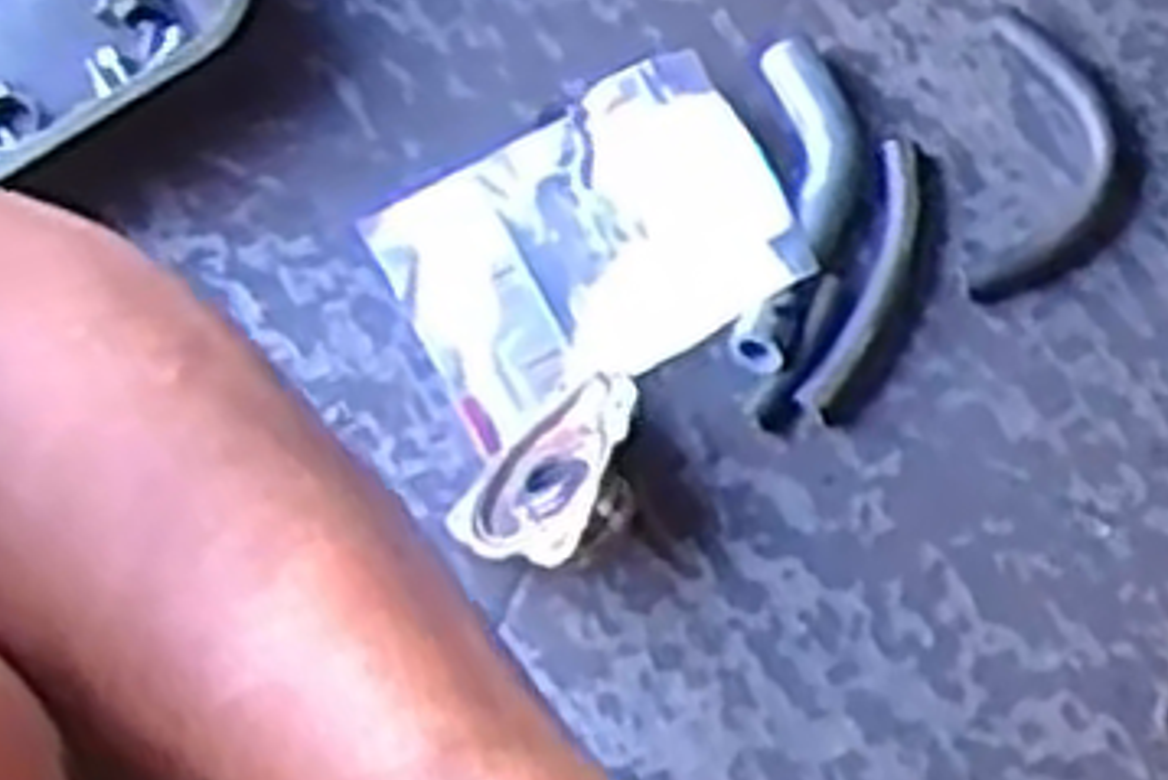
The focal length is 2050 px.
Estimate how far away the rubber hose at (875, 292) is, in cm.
81.5
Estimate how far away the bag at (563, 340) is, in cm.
79.6
